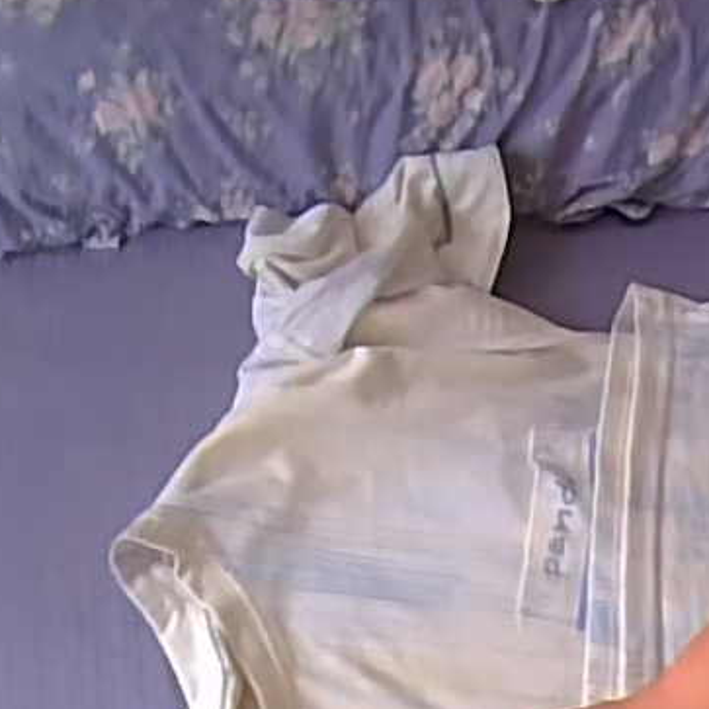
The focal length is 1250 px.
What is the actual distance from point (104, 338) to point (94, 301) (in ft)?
0.083

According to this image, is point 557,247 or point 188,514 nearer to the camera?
point 188,514

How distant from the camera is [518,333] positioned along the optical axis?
0.650m

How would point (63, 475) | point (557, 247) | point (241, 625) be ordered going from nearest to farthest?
point (241, 625) < point (63, 475) < point (557, 247)

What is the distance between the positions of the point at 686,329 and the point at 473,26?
7.80 inches

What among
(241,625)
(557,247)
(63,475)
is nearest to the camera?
(241,625)

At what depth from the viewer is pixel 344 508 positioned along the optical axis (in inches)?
24.08

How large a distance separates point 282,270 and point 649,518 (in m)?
0.223

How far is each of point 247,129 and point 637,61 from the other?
0.218 metres

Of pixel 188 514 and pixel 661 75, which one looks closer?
pixel 188 514

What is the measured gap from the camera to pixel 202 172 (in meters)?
0.679

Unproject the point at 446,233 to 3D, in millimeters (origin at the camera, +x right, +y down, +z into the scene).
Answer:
(51, -67, 689)

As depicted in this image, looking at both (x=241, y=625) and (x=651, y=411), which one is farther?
(x=651, y=411)

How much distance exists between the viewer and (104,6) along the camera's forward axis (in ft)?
2.191

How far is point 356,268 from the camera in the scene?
2.063 feet

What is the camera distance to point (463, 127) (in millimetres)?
679

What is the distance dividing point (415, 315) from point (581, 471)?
11.5 cm

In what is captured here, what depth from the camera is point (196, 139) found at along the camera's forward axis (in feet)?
2.192

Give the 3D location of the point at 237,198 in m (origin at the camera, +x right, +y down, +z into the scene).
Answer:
(-0.064, -0.086, 0.691)

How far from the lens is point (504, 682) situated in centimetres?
57.2

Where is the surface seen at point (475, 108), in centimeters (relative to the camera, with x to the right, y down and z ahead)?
(6.6, -13.4, 67.5)

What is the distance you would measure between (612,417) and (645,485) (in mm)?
40

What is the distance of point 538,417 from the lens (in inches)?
25.07
